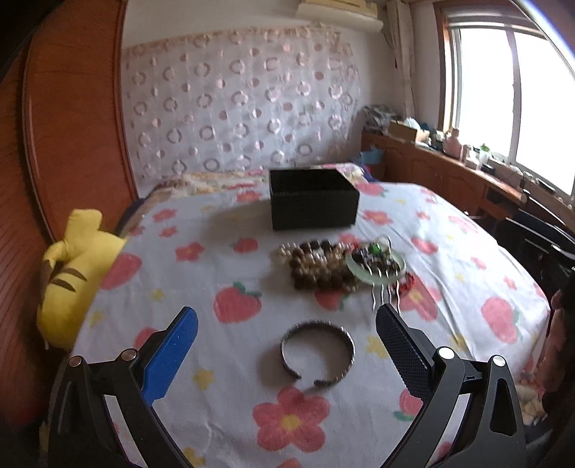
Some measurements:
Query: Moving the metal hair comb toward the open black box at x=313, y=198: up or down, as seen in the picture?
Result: Up.
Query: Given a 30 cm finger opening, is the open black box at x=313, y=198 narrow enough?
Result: Yep.
